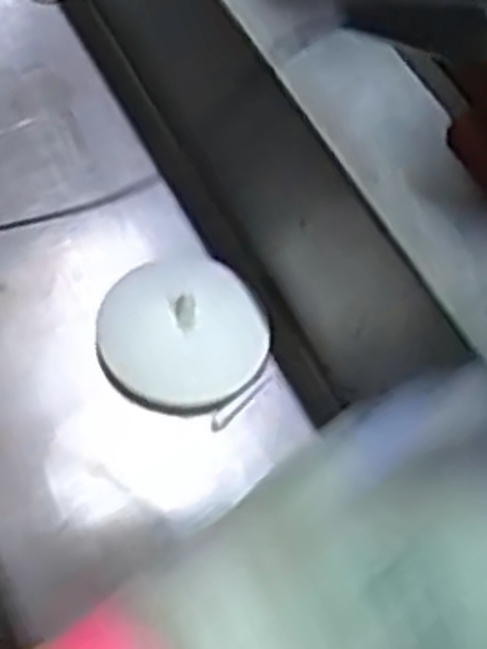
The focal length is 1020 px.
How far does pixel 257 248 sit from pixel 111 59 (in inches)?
10.07

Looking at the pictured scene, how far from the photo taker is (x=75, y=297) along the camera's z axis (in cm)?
77.1

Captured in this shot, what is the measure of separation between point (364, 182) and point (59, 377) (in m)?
0.269

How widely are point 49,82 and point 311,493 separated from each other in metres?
0.680

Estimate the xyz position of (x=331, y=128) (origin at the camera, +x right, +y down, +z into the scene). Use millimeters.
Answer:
(55, -123, 632)

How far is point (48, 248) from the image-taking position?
0.804m

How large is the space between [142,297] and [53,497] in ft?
0.518

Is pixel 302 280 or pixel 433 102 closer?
pixel 433 102

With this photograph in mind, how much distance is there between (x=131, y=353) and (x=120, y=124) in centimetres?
23.2

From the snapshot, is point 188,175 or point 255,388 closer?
point 255,388

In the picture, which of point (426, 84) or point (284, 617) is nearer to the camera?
point (284, 617)

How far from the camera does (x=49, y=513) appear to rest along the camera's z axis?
2.244 feet

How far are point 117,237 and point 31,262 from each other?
0.227 ft

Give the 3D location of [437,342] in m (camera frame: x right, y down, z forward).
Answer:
(0.113, 0.010, 0.598)

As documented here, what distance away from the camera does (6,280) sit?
783mm

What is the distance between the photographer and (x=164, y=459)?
27.85 inches

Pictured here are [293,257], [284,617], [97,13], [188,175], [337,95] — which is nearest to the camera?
[284,617]

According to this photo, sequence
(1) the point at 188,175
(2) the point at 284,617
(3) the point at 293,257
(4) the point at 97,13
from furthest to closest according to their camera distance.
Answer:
(4) the point at 97,13, (1) the point at 188,175, (3) the point at 293,257, (2) the point at 284,617

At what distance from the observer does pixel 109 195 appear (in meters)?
0.834

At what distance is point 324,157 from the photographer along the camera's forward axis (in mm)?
638

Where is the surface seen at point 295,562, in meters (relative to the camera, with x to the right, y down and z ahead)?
(0.014, 0.065, 0.286)

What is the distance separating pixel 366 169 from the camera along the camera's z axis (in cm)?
62.0

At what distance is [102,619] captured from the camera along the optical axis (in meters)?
0.289
